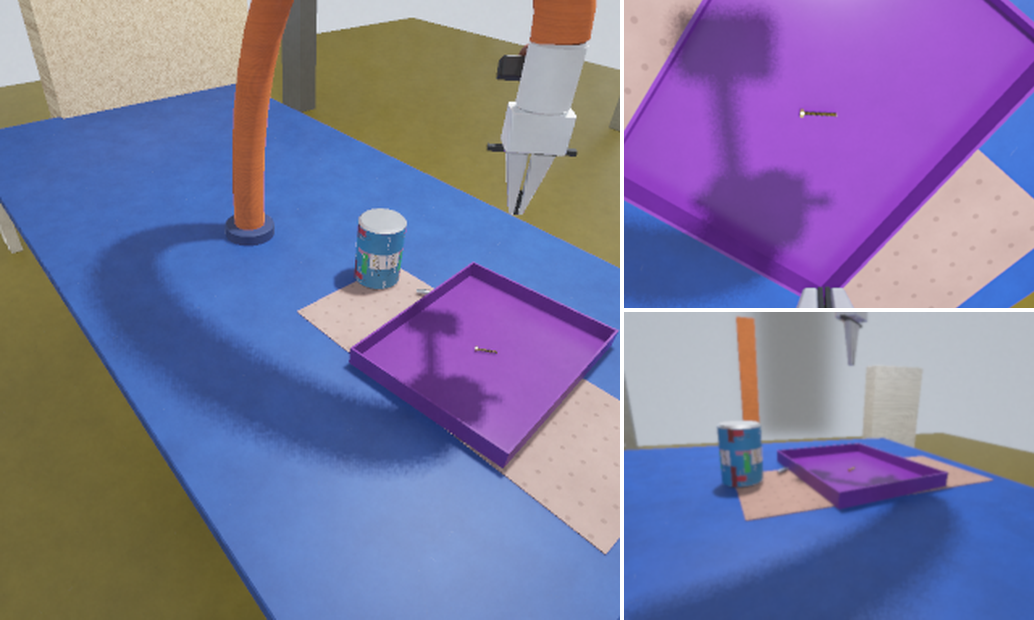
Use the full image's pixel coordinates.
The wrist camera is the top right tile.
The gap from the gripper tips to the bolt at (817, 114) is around 0.21 meters.
